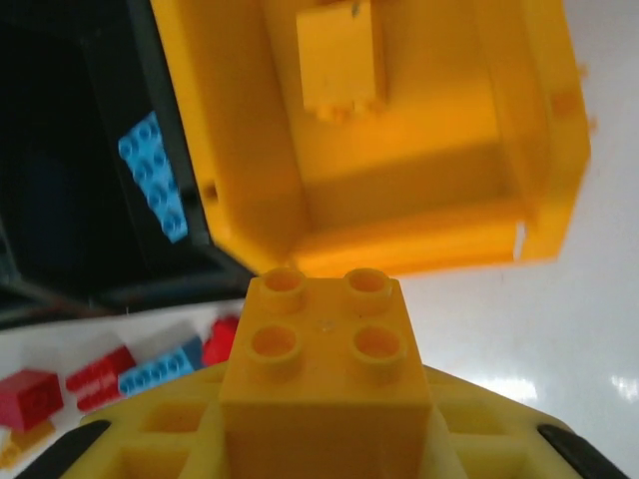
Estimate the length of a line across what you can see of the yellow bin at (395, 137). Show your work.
True size ≈ 12.6 cm
Opposite edges: (187, 137), (588, 137)
Size in pixels = 588 - 187 = 401 px
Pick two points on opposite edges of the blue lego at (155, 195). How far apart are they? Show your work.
True size ≈ 6.6 cm
Opposite edges: (135, 125), (169, 240)
Size in pixels = sqrt((169 - 135)^2 + (240 - 125)^2) = 120 px
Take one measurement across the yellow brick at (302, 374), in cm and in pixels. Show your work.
True size ≈ 3.2 cm
Opposite edges: (227, 374), (423, 374)
Size in pixels = 423 - 227 = 196 px
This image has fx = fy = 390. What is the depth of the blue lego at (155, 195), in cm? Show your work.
Depth = focal length * true size / size in pixels = 390 * 6.6 / 120 = 21.4 cm
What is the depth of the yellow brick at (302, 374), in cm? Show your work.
Depth = focal length * true size / size in pixels = 390 * 3.2 / 196 = 6.4 cm
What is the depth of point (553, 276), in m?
0.18
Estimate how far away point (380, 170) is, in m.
0.20
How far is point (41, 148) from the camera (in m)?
0.21
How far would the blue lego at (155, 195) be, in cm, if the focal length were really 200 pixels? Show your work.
Depth = focal length * true size / size in pixels = 200 * 6.6 / 120 = 11.0 cm
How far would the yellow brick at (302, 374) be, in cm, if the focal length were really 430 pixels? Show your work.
Depth = focal length * true size / size in pixels = 430 * 3.2 / 196 = 7.0 cm
